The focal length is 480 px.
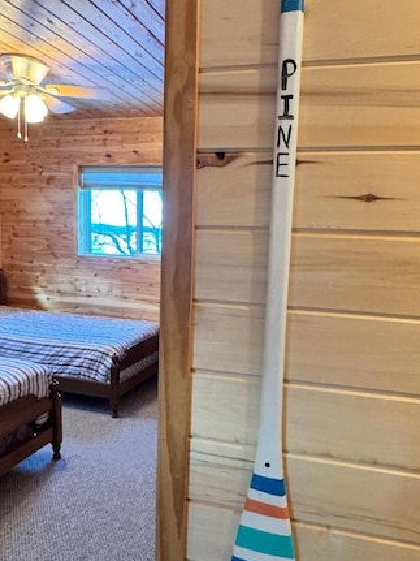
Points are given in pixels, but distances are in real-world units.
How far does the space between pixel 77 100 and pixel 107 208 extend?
1.39 m

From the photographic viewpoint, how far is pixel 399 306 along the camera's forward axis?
777mm

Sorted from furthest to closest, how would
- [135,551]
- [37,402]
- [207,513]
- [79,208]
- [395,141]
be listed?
[79,208] > [37,402] > [135,551] > [207,513] > [395,141]

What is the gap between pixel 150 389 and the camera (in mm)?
4607

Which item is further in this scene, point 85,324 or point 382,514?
point 85,324

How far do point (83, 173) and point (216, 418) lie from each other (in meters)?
5.24

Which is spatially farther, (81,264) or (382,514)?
(81,264)

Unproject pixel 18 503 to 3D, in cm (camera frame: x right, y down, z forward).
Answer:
(-109, 128, 274)

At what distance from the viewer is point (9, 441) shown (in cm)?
283

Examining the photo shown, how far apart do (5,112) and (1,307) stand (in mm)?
3039

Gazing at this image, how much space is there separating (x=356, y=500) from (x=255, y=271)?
0.44 metres

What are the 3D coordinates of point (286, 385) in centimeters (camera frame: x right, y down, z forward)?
(14, 19, 84)

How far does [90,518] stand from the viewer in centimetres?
261

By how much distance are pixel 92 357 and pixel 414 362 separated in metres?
3.48

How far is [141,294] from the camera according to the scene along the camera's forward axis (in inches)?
218

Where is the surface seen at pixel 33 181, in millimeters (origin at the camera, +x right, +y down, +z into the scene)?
(-2104, -1166, 5900)

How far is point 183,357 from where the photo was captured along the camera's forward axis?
893 millimetres

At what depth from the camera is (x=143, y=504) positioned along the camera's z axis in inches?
108

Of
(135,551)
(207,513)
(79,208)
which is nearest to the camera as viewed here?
(207,513)

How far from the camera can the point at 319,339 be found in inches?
32.2

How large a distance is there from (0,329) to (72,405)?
1042 mm

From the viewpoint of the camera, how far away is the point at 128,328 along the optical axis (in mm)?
4645

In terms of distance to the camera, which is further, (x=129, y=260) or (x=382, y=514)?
(x=129, y=260)
